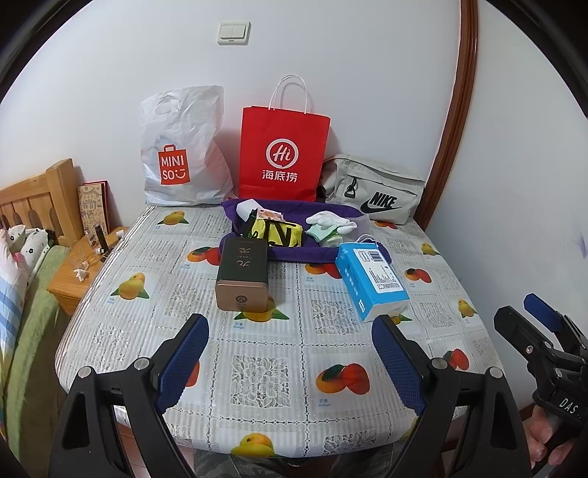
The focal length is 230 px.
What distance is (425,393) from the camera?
59 millimetres

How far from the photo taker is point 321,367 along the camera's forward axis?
302 mm

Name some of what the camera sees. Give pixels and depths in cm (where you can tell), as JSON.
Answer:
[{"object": "blue tissue pack", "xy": [371, 281], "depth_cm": 37.7}, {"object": "wooden nightstand", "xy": [65, 278]}, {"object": "grey Nike bag", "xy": [374, 194], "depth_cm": 62.7}, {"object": "purple cloth", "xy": [294, 254], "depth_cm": 45.1}, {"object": "red paper bag", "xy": [283, 154], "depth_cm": 56.3}, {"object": "white Miniso bag", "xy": [183, 157], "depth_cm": 45.9}]

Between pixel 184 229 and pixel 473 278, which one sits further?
pixel 473 278

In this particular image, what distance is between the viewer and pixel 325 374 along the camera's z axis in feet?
0.965

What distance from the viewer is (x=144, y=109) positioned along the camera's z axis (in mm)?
395

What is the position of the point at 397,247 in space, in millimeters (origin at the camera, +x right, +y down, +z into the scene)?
(303, -22, 590)

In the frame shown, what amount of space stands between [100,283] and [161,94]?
0.438 meters

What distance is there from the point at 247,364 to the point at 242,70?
72.8 cm

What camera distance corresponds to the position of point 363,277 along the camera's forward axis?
0.382 metres

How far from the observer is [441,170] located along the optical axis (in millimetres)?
696

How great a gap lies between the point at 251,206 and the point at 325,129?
0.282 m

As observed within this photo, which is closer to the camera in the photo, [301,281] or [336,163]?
[301,281]

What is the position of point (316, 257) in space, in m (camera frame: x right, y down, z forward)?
(0.053, 0.005, 0.464)

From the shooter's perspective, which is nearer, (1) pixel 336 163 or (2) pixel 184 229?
(2) pixel 184 229

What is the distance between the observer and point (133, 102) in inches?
18.77

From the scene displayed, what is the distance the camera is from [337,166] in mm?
611

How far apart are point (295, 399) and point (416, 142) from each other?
0.866m
